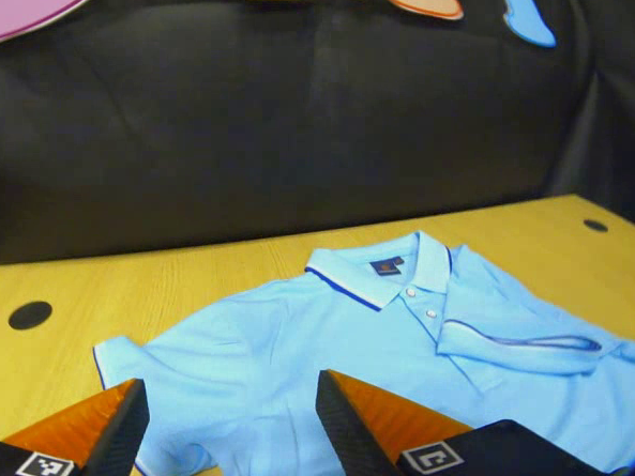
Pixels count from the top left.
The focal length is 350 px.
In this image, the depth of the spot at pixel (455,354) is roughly 232 mm.
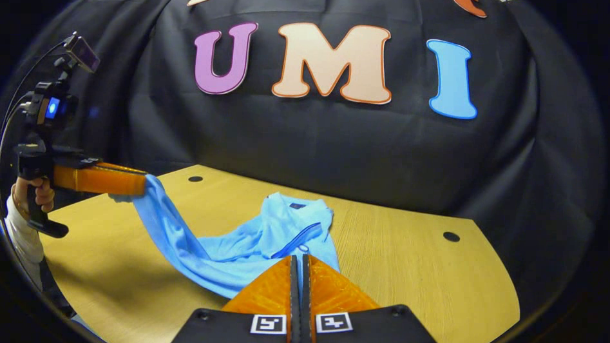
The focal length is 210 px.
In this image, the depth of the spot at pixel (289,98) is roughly 594 mm.
